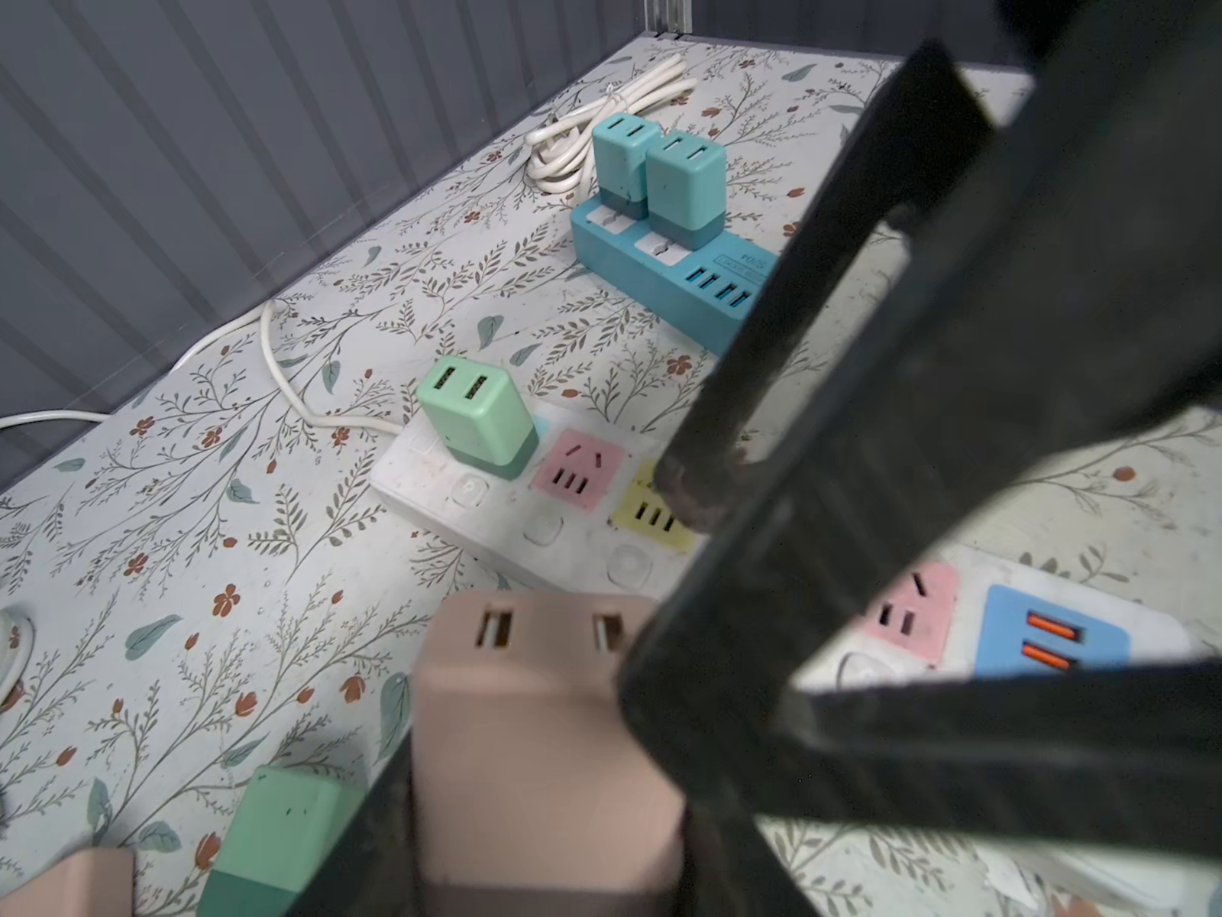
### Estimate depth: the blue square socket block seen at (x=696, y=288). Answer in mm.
281 mm

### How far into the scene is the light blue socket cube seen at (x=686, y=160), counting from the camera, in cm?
26.6 cm

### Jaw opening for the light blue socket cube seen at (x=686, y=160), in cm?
4.2 cm

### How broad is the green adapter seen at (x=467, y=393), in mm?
58 mm

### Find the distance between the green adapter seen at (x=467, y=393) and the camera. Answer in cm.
21.3 cm

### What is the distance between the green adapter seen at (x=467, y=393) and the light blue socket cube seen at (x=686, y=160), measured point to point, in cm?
16.7 cm

